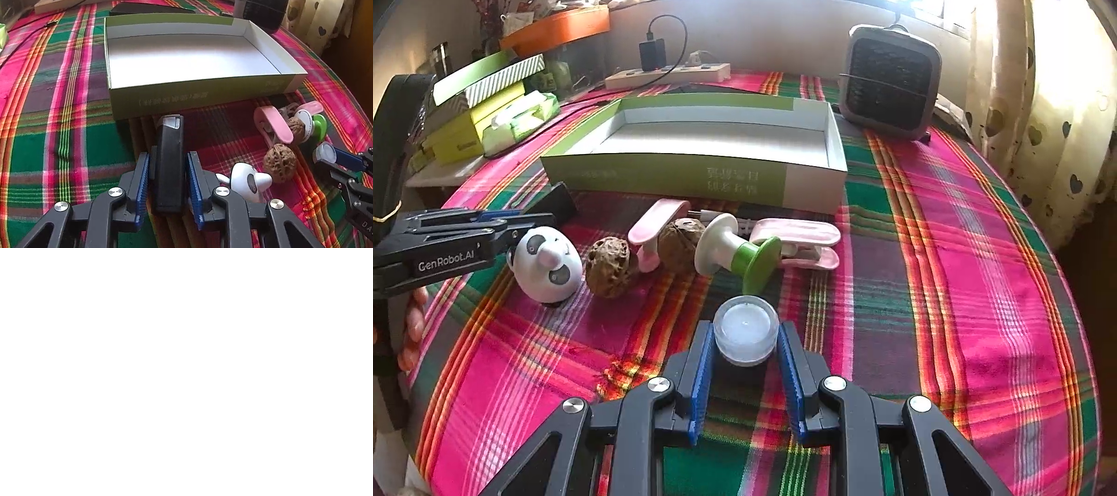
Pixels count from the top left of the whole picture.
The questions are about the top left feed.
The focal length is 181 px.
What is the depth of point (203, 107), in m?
0.169
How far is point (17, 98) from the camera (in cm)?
15.0
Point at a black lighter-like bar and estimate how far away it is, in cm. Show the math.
Pixel: (169, 158)
Edge pixels: (155, 163), (185, 163)
Span in the image = 185 - 155 = 30 px
Real span: about 1.7 cm
Distance from the camera = focal length * real span / span in the image = 181 * 1.7 / 30 = 10.3 cm
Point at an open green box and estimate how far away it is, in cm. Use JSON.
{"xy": [197, 91], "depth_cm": 14.6}
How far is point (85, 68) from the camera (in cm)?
18.8
